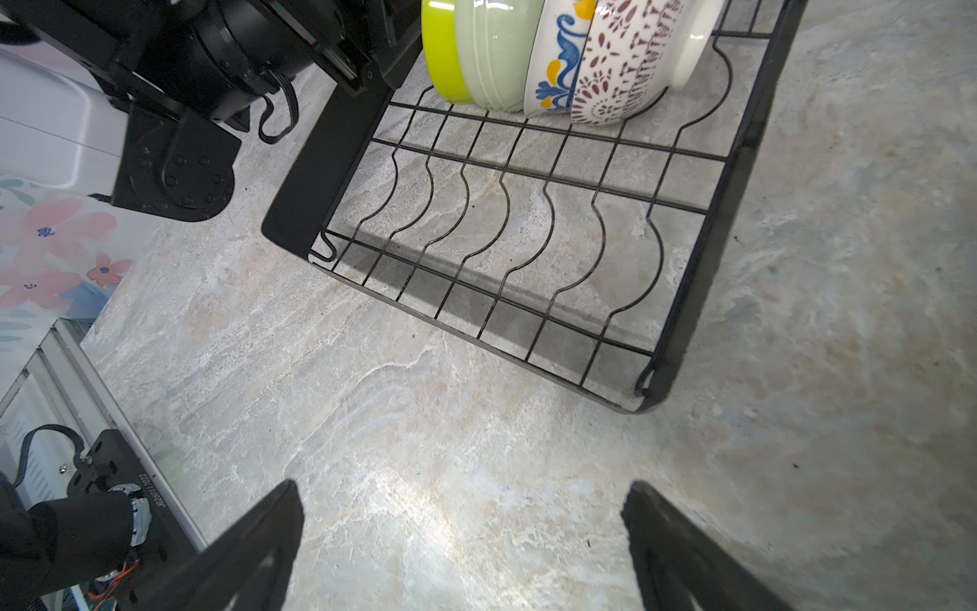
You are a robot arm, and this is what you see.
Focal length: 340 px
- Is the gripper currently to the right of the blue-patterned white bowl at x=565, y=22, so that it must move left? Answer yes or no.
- no
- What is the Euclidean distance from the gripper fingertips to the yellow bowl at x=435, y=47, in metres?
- about 0.259 m
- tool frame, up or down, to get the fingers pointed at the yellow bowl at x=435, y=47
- up
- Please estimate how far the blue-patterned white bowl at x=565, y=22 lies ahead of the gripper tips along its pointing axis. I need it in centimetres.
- about 17.6 cm
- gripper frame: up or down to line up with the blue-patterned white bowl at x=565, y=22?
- up
